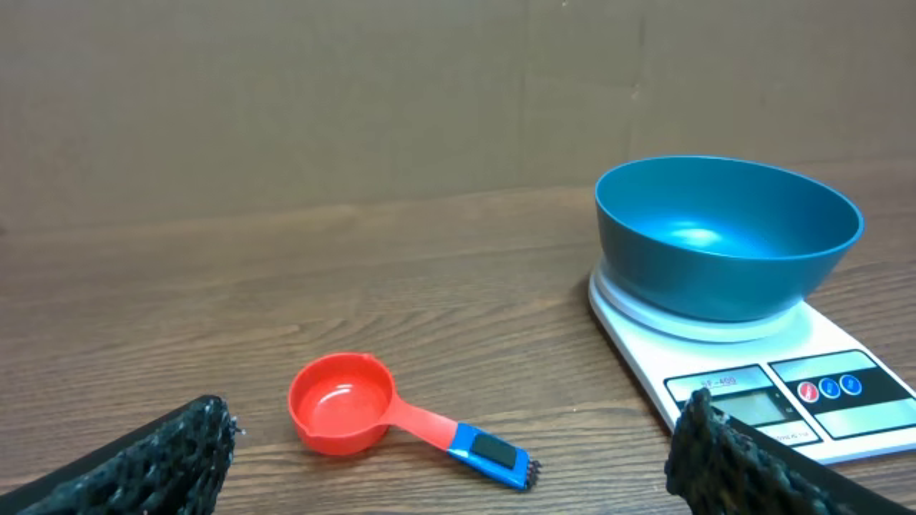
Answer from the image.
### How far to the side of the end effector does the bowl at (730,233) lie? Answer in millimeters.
right by 228 millimeters

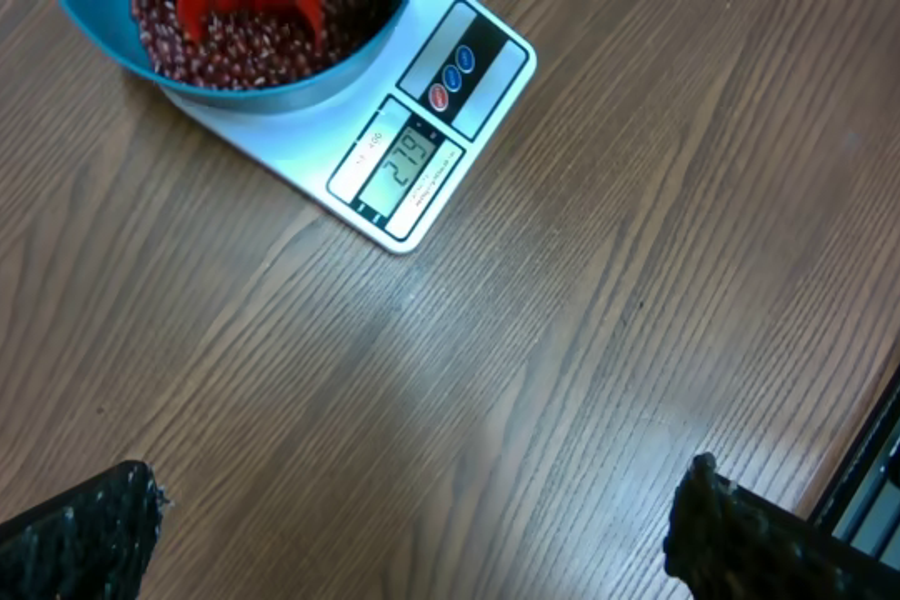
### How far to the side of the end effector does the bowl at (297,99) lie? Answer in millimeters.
left by 58 millimeters

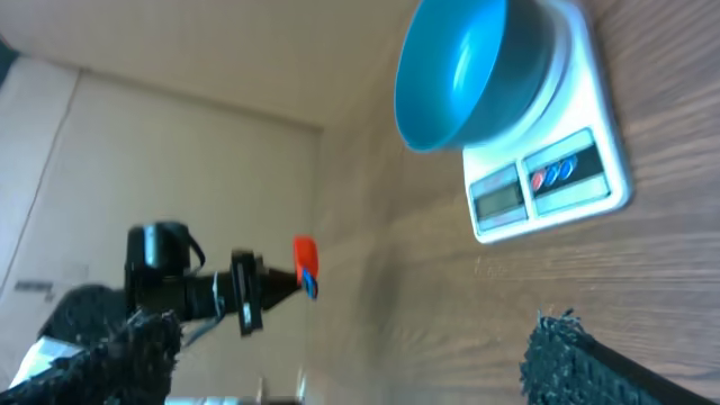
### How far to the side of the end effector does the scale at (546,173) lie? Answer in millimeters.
right by 155 millimeters

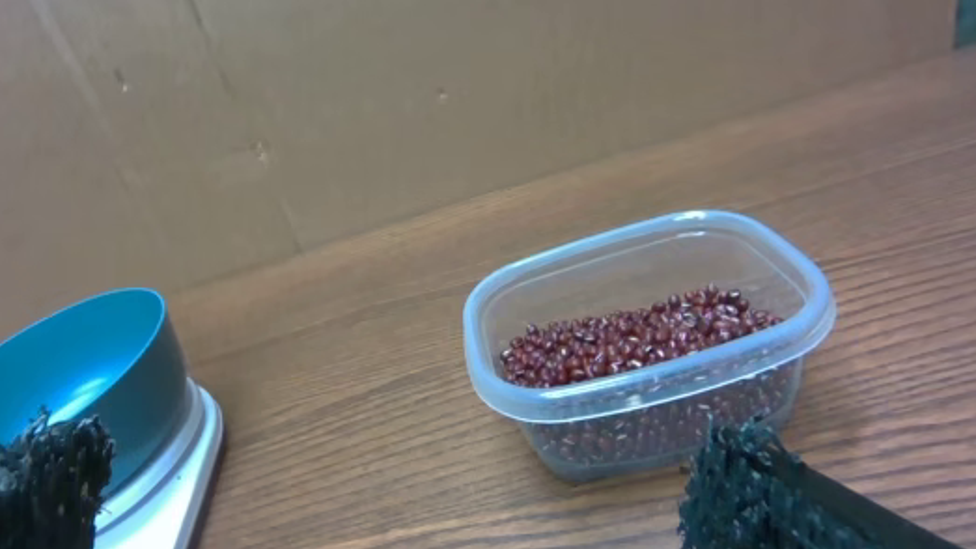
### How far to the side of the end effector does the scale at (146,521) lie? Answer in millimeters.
left by 147 millimeters

